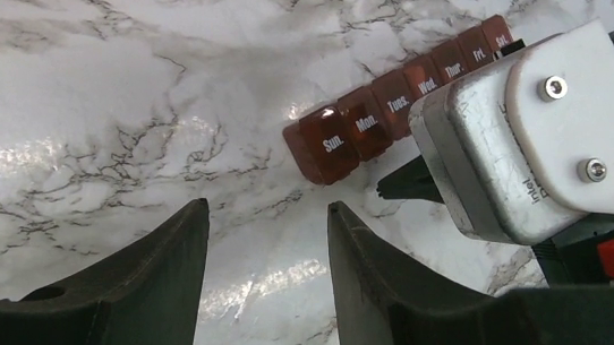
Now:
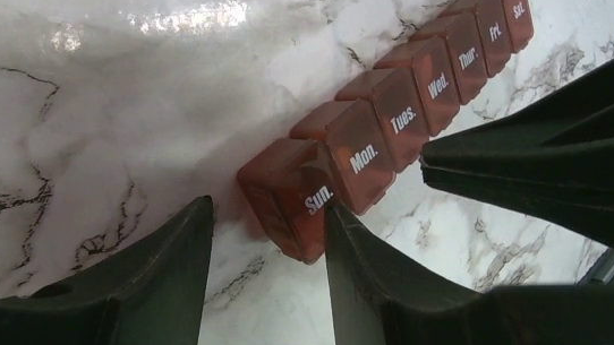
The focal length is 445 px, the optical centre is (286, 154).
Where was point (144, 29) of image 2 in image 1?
[231, 43]
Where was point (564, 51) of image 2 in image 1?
hidden
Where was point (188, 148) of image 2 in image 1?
[253, 111]
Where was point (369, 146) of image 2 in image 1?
[371, 116]
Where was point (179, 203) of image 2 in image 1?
[246, 142]
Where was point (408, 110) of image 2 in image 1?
[402, 98]
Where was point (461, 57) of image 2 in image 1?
[447, 68]
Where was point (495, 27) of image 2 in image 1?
[479, 51]
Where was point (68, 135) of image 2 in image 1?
[188, 93]
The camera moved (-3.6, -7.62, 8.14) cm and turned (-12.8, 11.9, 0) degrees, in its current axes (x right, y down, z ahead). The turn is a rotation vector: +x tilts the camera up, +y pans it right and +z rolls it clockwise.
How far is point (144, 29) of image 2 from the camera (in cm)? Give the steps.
In image 1: (231, 43)
Lens distortion: small
Corrected for the turn = (231, 43) rotated by (12.8, -11.9, 0) degrees = (123, -80)
Disparity in y = -80 − 29 = -109 px
Pixels from centre = -80 − 154 = -234 px
Depth = (focal length × move down − pixels from centre × move ahead) / disparity = (445 × (-7.62) − (-234) × 8.14) / (-109) = (-3390.9 − (-1904.76)) / (-109) = -1486.14 / (-109) = 13.6 cm
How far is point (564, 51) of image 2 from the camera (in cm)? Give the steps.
In image 1: hidden, so can't triangulate
Depth ≈ 34.4 cm
